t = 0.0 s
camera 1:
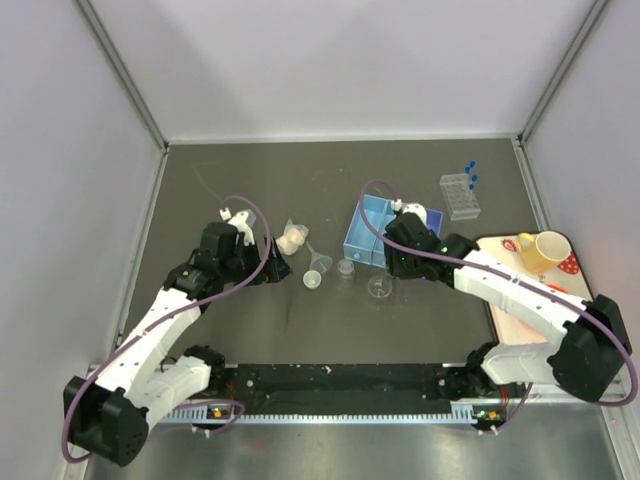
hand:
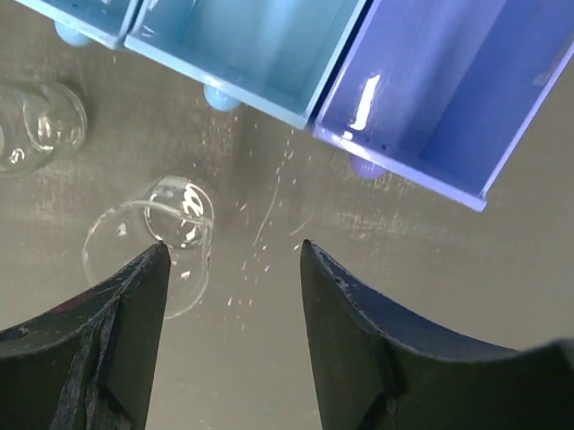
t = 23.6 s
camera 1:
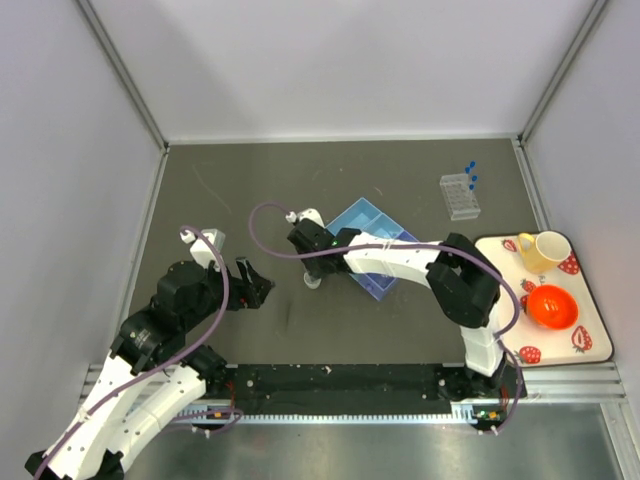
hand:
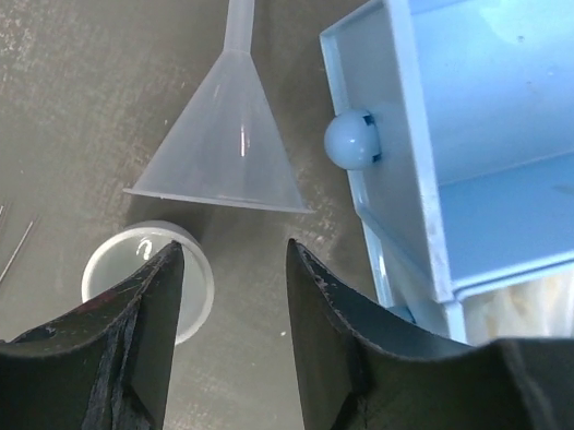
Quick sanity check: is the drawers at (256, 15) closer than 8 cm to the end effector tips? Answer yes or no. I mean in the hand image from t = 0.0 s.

no

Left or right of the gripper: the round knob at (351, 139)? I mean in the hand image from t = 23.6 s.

right

